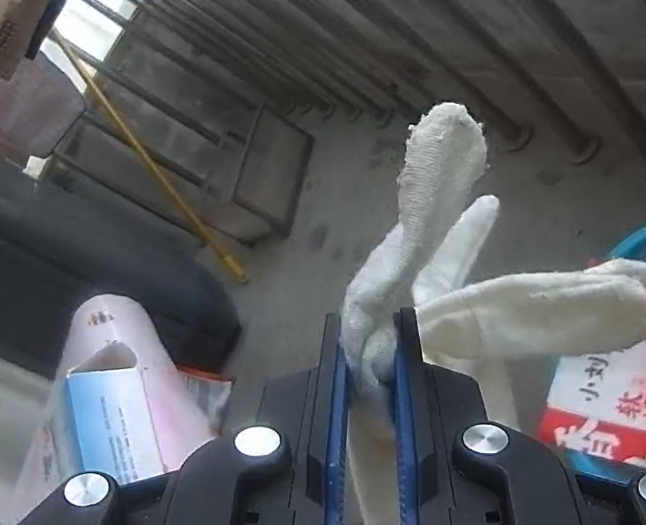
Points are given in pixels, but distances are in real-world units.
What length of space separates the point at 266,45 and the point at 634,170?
87.1 centimetres

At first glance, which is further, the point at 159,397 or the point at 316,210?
the point at 316,210

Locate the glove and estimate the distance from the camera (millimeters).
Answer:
[454,299], 125 millimeters

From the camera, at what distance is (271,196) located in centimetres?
139.4

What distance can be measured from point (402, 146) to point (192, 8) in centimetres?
63.6

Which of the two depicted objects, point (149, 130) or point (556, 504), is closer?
point (556, 504)

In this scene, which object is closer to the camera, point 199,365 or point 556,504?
point 556,504

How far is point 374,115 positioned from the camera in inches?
50.22

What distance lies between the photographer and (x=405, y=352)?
10.5 cm

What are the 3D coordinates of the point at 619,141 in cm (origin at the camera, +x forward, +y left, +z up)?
(71.9, -42.8, 16.8)

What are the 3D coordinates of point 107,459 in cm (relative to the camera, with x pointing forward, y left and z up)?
(45.7, 19.4, -17.9)

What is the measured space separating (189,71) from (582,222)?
1.34 meters

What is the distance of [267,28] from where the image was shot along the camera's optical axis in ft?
3.47

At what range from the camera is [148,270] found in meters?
1.23

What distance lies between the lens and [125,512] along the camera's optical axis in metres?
0.07

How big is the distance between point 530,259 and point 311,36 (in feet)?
1.87

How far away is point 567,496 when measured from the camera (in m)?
0.07

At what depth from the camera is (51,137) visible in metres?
1.39
